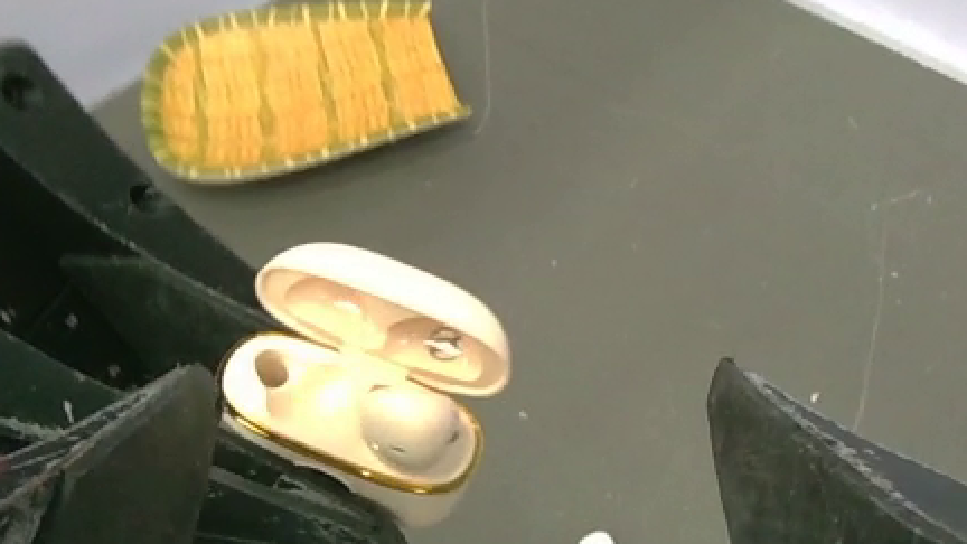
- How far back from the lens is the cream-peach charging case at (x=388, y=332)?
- Approx. 17.5 cm.
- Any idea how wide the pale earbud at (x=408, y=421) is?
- Approx. 1.8 cm.
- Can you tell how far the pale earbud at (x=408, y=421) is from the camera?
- Approx. 16.2 cm.
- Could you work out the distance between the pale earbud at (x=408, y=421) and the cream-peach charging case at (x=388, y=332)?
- Approx. 2.1 cm.
